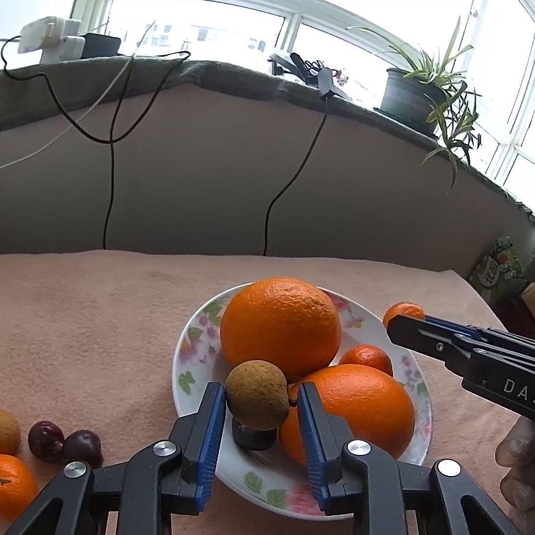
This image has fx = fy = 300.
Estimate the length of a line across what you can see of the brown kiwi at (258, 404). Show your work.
Actual size ≈ 2.9 cm
Edges: (253, 360), (261, 430)
Apparent size = sqrt((261 - 253)^2 + (430 - 360)^2) = 70 px
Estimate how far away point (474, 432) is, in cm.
20.8
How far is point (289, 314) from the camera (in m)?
0.154
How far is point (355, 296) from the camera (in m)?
0.312
